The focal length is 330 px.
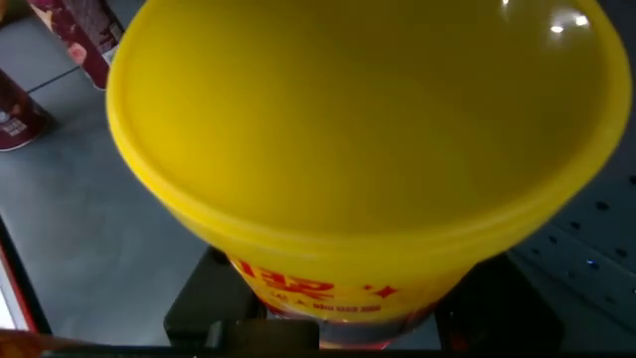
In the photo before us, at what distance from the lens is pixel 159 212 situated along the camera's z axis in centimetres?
29.1

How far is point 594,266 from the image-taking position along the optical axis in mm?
209

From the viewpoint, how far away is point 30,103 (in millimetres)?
344

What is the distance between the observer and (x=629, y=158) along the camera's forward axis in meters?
0.16

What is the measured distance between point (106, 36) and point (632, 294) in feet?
1.59

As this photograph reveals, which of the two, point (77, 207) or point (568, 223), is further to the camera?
point (77, 207)

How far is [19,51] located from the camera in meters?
0.47

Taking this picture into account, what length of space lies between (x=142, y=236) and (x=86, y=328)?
75 millimetres

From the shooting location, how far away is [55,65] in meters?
0.44

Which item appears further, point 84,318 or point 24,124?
point 24,124

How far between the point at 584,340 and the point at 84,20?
0.49m

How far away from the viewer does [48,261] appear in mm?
268

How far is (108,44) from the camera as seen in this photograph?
34.0 centimetres

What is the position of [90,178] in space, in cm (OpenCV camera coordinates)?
(-21.9, -0.1, 31.6)

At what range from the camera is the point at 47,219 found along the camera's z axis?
292 mm

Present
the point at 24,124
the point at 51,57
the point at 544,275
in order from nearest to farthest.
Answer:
1. the point at 544,275
2. the point at 24,124
3. the point at 51,57

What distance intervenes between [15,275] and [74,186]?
87mm

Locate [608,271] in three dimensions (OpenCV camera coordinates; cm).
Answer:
(18.3, 5.8, 20.2)

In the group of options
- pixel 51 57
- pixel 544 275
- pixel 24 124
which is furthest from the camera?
pixel 51 57

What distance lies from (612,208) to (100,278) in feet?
1.15

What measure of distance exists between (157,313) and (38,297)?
0.322 ft

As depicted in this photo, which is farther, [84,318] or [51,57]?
[51,57]

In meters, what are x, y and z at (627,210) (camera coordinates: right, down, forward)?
(0.168, 0.016, 0.174)
